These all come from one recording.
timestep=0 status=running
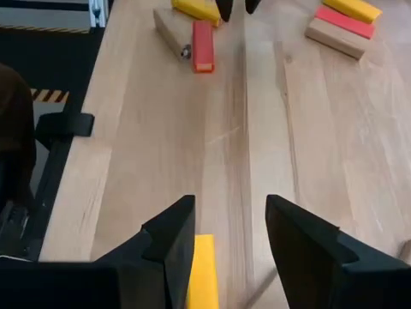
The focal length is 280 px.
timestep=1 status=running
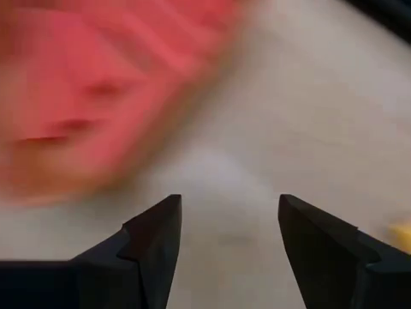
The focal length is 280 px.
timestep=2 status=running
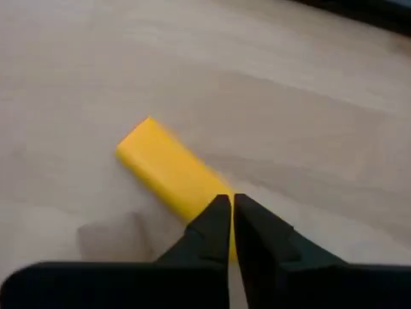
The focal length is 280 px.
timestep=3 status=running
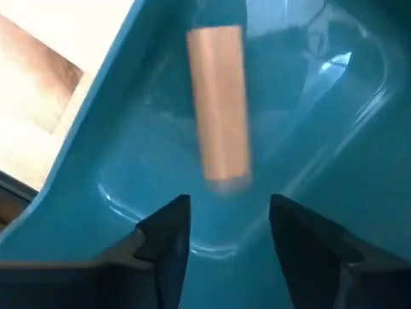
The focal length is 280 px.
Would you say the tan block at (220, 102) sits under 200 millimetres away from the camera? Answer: yep
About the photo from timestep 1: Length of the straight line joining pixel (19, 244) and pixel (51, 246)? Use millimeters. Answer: Around 22 millimetres, point to point.
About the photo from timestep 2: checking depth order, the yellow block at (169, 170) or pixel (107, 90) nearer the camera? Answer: Pretty sure it's the yellow block at (169, 170).
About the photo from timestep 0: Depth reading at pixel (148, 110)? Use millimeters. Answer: The depth is 304 millimetres.
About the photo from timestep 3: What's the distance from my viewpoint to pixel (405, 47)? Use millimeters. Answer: Its depth is about 138 millimetres.
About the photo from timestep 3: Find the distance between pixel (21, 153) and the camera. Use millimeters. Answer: Its depth is about 173 millimetres.
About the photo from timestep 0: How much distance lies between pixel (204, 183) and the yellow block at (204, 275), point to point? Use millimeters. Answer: Looks like 84 millimetres.
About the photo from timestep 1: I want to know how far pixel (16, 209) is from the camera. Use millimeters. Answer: Looks like 186 millimetres.
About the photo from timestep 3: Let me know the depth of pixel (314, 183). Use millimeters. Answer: 167 millimetres from the camera.
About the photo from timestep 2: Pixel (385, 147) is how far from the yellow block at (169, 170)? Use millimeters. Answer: My estimate is 128 millimetres.
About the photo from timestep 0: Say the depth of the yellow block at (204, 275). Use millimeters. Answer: The depth is 216 millimetres.
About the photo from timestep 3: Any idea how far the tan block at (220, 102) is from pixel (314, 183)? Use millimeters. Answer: That's roughly 80 millimetres.
